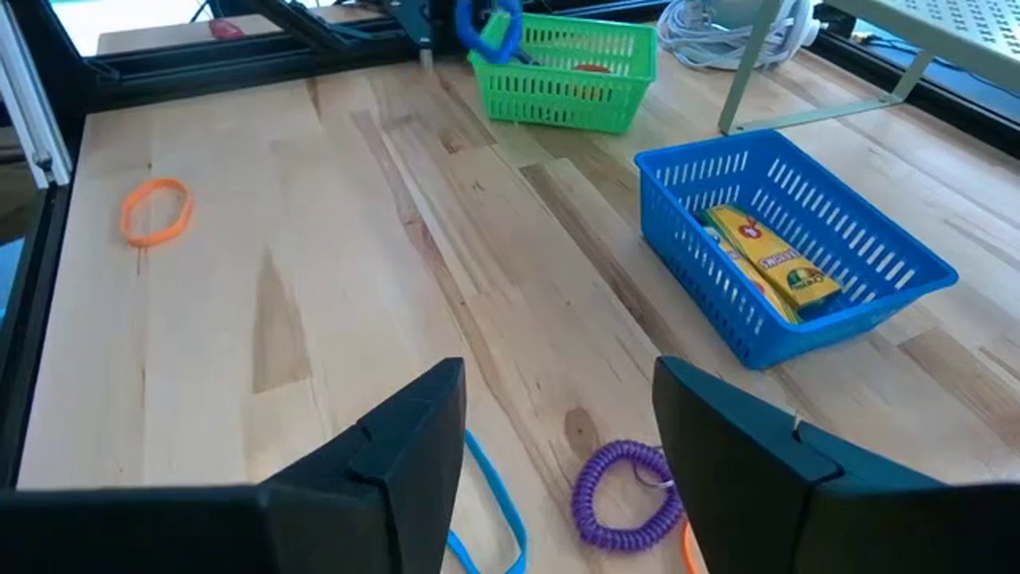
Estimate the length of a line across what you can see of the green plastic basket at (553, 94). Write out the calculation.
True span ≈ 14.6 cm
Opposite edges: (471, 62), (651, 81)
Span in the image = √((651 − 471)² + (81 − 62)²) = 181 px
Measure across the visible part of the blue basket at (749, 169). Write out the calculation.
True span ≈ 11.7 cm
Opposite edges: (695, 297), (842, 182)
Span in the image = √((842 − 695)² + (297 − 182)²) = 187 px
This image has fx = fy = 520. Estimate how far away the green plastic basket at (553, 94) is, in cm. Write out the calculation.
Depth = focal length × true span / span in the image = 520 × 14.6 / 181 = 41.9 cm
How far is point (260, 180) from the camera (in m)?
0.393
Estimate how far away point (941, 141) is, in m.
0.463
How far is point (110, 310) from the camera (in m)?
0.303
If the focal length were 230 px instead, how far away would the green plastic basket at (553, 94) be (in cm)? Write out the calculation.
Depth = focal length × true span / span in the image = 230 × 14.6 / 181 = 18.6 cm
